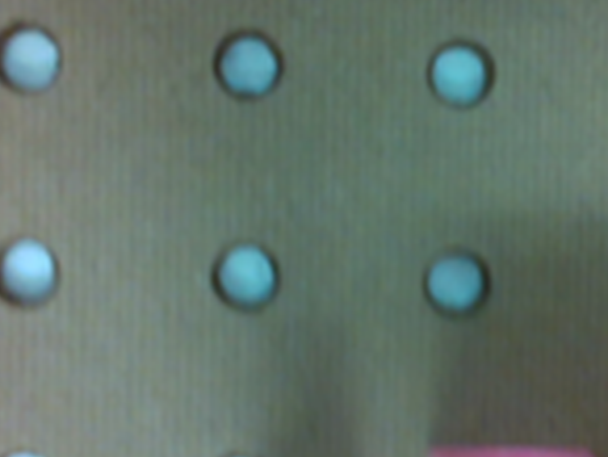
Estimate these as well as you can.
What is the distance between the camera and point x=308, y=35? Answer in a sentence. The camera sees point x=308, y=35 at a depth of 15.3 centimeters.
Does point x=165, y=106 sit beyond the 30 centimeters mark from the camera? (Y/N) N.
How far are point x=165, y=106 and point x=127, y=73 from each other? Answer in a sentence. The estimated distance from point x=127, y=73 to point x=165, y=106 is 0.6 centimeters.
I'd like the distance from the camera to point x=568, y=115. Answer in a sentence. The z-distance from the camera to point x=568, y=115 is 15.1 centimeters.
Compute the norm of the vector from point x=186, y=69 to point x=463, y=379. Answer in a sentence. As the crow flies, point x=186, y=69 to point x=463, y=379 is 4.9 centimeters.
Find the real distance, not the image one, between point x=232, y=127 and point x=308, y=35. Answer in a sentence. Taking depth into account, point x=232, y=127 and point x=308, y=35 are 1.4 centimeters apart.
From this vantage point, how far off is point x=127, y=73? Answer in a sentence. The scene depth at point x=127, y=73 is 15.4 centimeters.
